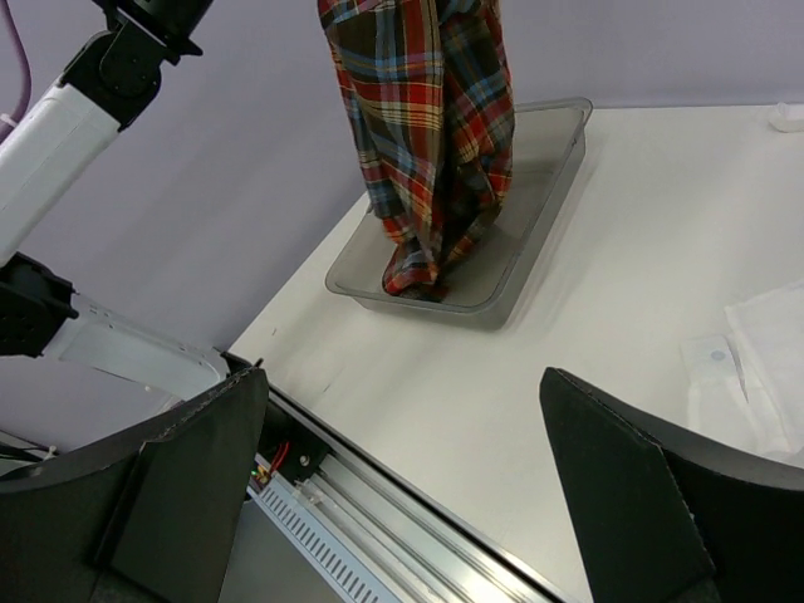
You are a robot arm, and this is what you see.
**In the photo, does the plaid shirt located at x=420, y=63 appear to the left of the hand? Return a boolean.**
false

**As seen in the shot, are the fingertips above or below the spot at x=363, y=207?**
below

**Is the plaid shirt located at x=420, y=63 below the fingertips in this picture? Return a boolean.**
false

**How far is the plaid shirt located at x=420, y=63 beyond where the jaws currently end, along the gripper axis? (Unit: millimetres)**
395

